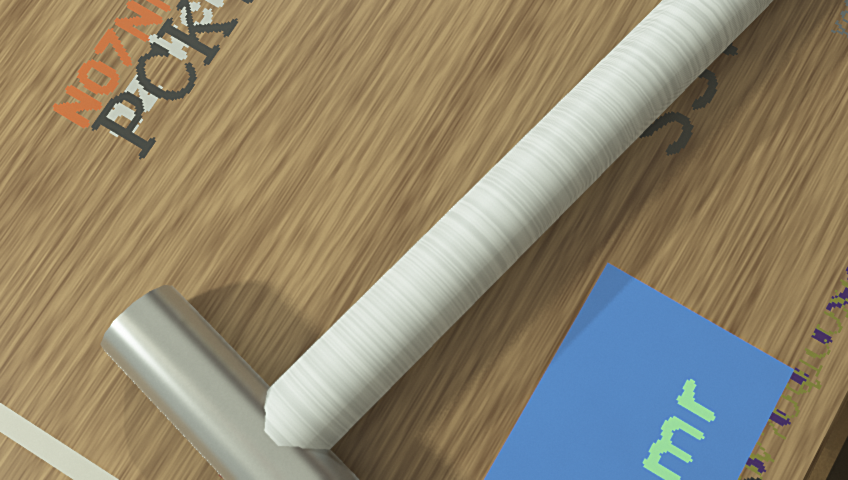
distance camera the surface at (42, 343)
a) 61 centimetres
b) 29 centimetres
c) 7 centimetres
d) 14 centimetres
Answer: b) 29 centimetres
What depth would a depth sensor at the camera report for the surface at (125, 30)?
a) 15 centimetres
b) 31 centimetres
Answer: b) 31 centimetres
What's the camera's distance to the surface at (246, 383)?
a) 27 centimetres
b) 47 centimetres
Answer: a) 27 centimetres
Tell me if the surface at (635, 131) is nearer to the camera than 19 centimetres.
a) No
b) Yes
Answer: a) No
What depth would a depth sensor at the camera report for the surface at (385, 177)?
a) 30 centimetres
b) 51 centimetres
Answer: a) 30 centimetres
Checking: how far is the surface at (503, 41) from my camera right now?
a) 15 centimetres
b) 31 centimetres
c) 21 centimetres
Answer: b) 31 centimetres
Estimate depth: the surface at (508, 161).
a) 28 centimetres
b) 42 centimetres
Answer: a) 28 centimetres
